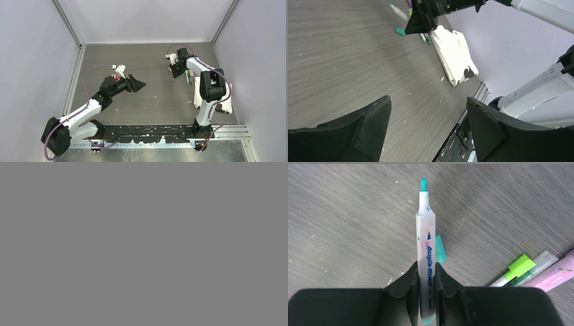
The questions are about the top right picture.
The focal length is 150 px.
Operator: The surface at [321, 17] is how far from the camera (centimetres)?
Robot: Looks like 29.2 cm.
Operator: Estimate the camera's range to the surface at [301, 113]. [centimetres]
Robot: Close to 22.5 cm.
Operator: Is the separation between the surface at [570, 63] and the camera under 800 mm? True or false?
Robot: True.
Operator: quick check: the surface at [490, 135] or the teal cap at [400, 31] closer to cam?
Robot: The closer one is the surface at [490, 135].
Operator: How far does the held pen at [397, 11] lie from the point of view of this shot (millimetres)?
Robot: I'd estimate 467 mm.
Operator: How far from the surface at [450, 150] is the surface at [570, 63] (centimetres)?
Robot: That's roughly 36.8 cm.
